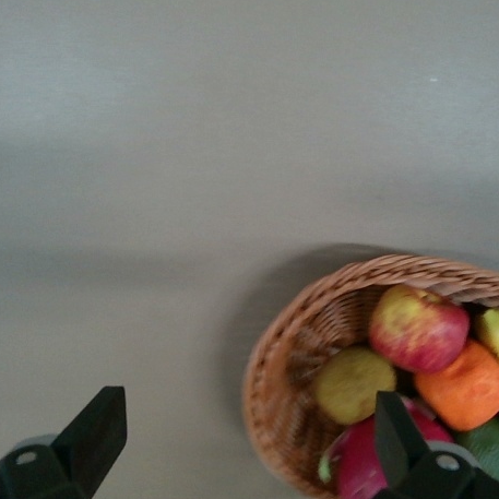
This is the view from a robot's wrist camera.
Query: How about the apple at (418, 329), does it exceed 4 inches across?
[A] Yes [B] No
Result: B
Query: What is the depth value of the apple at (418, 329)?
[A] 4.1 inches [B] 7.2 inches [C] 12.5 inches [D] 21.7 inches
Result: C
